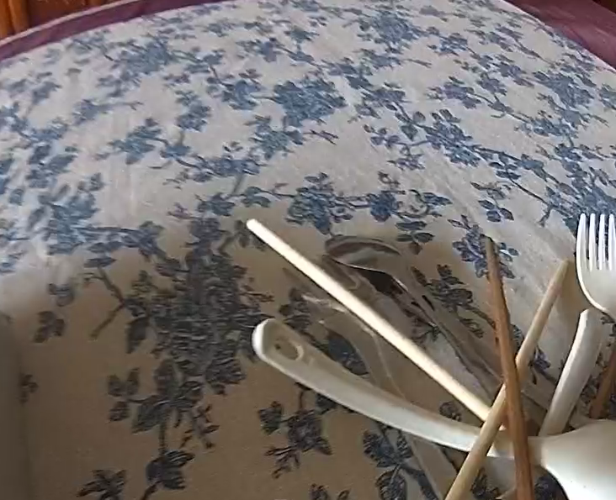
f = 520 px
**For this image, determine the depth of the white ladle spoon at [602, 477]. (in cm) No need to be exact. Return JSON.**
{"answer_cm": 13}

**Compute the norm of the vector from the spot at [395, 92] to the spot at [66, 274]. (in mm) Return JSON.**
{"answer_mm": 254}

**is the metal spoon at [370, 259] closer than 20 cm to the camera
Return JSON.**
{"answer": false}

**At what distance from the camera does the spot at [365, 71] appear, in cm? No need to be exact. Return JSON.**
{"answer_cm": 39}

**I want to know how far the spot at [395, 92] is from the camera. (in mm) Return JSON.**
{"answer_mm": 367}

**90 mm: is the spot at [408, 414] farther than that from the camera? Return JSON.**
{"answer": true}

